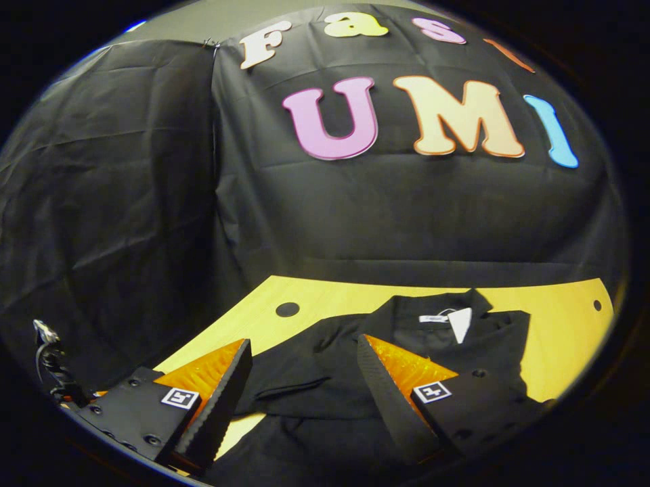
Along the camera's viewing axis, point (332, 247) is 0.733 m out.
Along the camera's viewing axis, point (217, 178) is 0.811 m out.
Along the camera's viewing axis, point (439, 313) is 0.336 m out.
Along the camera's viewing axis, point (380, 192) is 0.628 m out.
